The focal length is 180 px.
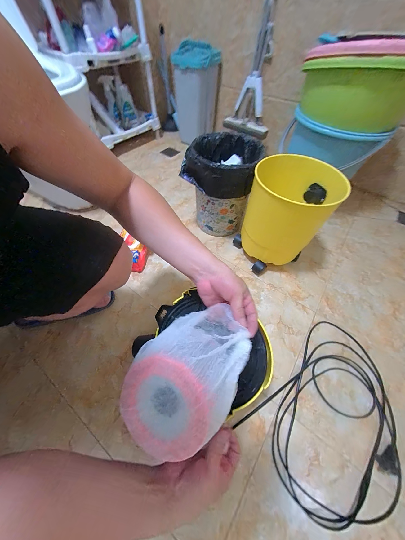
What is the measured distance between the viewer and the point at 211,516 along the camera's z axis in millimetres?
350

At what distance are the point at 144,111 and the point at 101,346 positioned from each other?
1305mm

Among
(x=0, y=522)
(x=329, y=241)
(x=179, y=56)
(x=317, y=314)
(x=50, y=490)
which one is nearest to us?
(x=0, y=522)

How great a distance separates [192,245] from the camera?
1.073ft

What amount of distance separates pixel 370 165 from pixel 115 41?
1.30m

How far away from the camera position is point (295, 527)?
0.34 metres

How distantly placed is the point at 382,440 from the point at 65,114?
814 mm

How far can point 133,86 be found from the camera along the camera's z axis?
1039 mm

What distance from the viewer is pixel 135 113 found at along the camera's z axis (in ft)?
3.54

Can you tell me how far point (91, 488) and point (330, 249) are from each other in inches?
35.18

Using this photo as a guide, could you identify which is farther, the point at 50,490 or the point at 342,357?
the point at 342,357

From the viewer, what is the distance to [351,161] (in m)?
0.64

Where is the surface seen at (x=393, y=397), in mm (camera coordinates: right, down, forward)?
(477, 319, 458)

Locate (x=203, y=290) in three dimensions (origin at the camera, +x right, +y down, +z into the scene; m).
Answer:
(0.002, 0.035, 0.319)

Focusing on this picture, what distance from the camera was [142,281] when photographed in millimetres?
633

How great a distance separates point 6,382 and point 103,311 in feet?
0.88

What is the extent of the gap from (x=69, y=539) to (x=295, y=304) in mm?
631

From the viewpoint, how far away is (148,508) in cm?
23.0

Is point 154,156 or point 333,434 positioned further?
point 154,156

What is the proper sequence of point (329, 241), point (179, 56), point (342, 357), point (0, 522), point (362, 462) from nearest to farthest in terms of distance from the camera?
point (0, 522)
point (362, 462)
point (342, 357)
point (329, 241)
point (179, 56)

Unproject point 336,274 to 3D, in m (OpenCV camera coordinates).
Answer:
(0.487, 0.015, 0.666)

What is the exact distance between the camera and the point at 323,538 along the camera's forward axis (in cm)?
33.9
